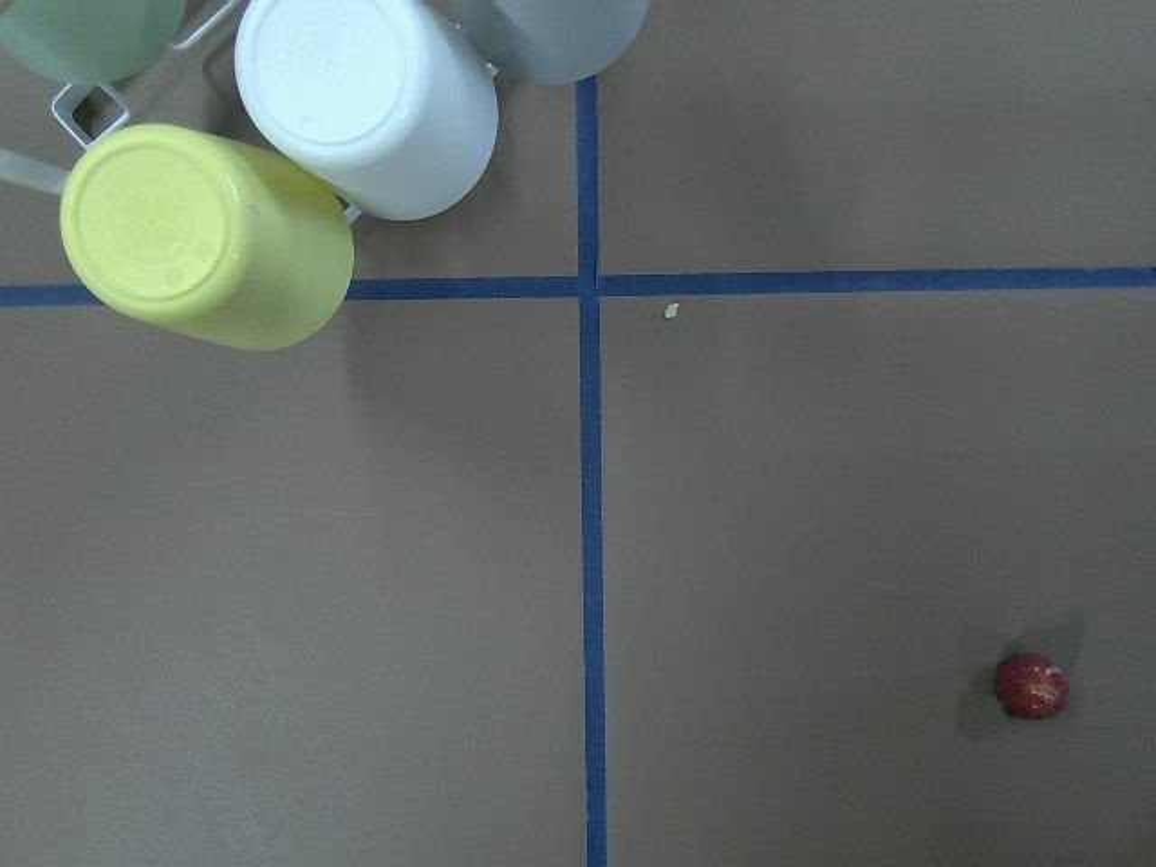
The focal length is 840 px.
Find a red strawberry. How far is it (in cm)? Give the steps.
Location: (1030, 681)
Endpoints: (1032, 654), (1032, 717)
Size in pixels = 717 - 654 = 63 px
Real size: about 2.8 cm
Depth = focal length * real size / size in pixels = 840 * 2.8 / 63 = 37.3 cm
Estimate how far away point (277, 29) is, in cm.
23.5
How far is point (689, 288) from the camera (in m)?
0.40
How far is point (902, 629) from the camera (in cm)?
40.9
